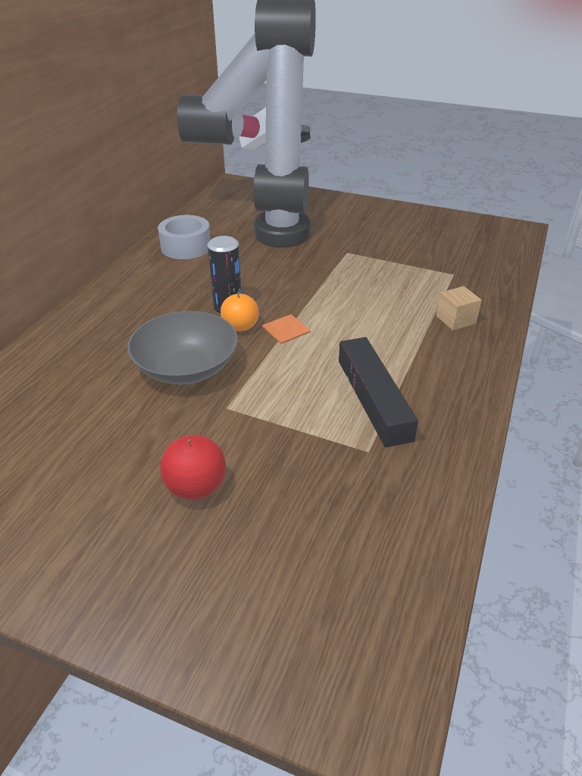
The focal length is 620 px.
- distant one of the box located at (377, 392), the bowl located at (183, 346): The bowl.
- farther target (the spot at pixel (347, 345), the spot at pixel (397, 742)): The spot at pixel (347, 345).
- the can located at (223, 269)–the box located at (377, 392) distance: 36 centimetres.
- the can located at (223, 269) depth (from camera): 106 centimetres.
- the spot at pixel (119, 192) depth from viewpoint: 125 centimetres.
